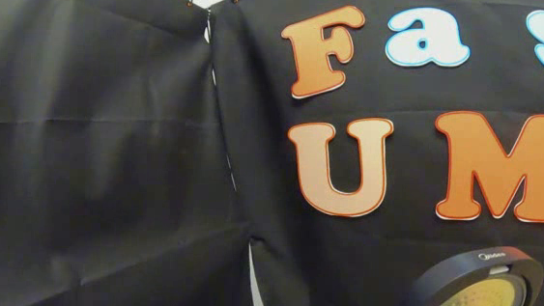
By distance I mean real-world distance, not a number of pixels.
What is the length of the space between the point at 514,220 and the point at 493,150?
0.710 ft

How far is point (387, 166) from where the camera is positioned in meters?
0.791

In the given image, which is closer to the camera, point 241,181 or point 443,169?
point 443,169

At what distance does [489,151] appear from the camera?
633 mm

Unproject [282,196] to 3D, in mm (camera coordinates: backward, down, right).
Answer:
(-1038, 167, 35)

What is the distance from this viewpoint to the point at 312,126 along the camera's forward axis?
0.920m

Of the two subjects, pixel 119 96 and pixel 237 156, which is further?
pixel 237 156

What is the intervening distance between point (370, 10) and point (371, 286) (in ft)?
3.217

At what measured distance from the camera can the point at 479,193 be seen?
647 mm

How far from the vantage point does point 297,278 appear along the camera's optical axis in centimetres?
104.6

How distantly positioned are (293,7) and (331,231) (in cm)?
86.6

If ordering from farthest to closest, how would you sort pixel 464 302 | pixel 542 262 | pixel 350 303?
pixel 350 303, pixel 542 262, pixel 464 302

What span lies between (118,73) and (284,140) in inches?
22.35

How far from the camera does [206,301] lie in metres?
0.785

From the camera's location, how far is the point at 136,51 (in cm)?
79.1

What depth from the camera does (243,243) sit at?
39.69 inches

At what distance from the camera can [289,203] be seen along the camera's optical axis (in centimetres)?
103.5

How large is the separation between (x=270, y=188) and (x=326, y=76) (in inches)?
17.89

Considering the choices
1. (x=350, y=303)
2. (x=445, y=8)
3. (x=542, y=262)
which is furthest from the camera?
(x=350, y=303)

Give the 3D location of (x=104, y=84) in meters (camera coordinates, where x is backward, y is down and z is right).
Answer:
(-0.683, -0.213, -0.420)

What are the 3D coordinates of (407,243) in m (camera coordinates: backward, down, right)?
(-0.765, 0.280, 0.377)

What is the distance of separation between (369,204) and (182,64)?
771mm

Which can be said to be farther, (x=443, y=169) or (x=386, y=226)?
(x=386, y=226)
